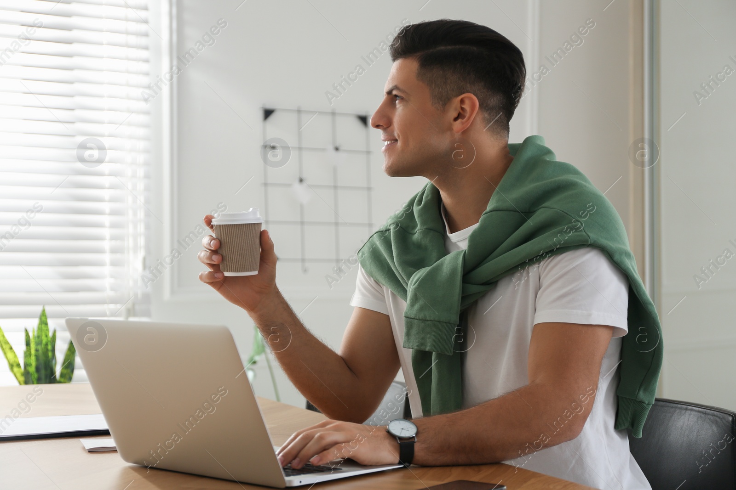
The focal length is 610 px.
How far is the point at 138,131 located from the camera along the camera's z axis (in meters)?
2.76

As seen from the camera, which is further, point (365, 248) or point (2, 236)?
point (2, 236)

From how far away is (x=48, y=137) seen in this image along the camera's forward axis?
104 inches

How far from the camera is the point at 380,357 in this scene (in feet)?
5.02

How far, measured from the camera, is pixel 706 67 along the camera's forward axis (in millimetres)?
2719

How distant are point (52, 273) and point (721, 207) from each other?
2.93 m

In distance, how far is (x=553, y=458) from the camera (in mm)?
1222

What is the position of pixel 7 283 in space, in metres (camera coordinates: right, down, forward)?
(-1.53, 0.16, 2.58)

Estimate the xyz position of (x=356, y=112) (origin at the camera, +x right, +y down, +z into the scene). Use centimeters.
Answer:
(-6, -66, 303)

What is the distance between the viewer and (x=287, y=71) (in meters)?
2.92

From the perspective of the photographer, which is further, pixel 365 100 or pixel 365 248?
pixel 365 100

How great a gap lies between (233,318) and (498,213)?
1.82m

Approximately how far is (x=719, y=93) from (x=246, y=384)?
8.81 ft

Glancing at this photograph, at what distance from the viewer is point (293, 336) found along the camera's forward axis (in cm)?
142

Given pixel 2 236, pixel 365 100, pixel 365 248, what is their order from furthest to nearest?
pixel 365 100, pixel 2 236, pixel 365 248

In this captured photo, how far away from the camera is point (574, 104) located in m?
3.38

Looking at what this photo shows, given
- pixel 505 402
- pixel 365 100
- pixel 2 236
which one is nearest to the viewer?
pixel 505 402

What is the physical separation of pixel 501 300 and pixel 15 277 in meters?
2.20

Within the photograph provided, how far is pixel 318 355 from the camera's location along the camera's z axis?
1.43m

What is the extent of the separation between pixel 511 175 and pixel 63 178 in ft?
6.94

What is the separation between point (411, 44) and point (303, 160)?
1.43 m

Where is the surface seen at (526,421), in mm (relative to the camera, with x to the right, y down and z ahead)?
(265, 297, 1018)

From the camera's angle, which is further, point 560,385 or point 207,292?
point 207,292
